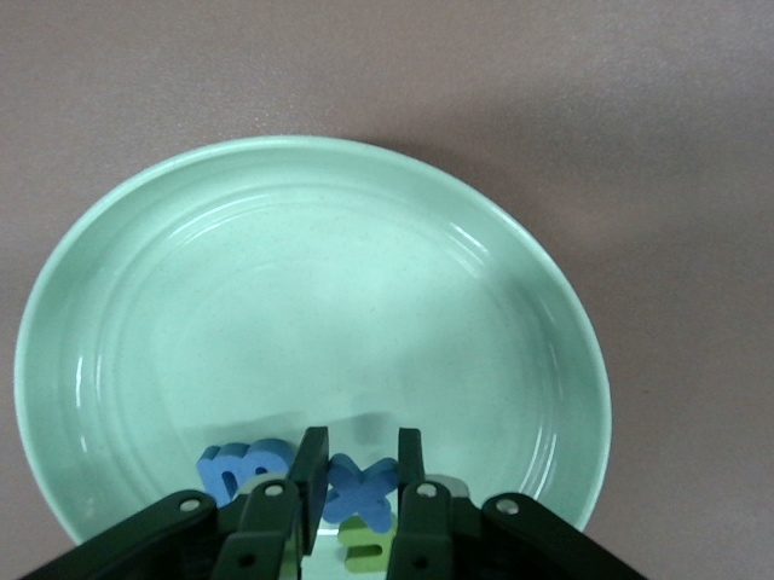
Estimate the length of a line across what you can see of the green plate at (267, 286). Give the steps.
Real size ≈ 18.1 cm
Edges: (18, 343), (590, 327)
Apparent size = √((590 − 18)² + (343 − 327)²) = 572 px
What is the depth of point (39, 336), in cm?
15.3
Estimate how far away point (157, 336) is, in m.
0.173
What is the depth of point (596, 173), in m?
0.156
